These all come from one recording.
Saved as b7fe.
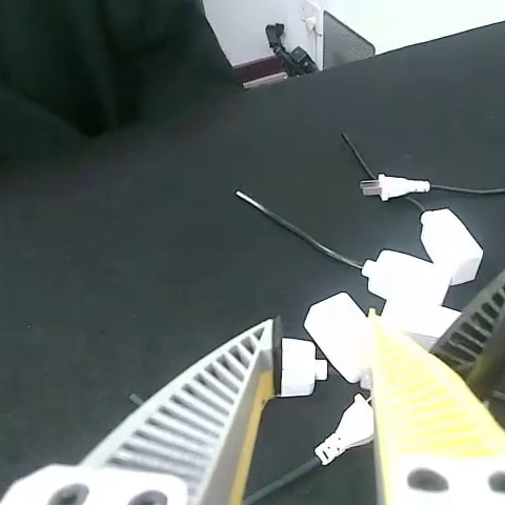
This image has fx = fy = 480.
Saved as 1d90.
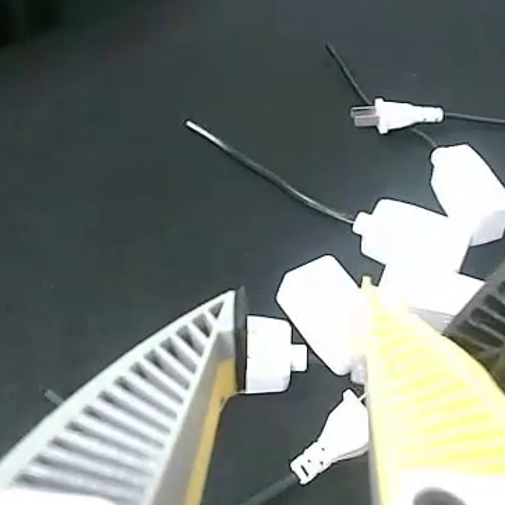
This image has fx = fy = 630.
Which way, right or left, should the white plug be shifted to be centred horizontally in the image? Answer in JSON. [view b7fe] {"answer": "left"}
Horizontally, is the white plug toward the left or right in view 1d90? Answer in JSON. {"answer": "right"}
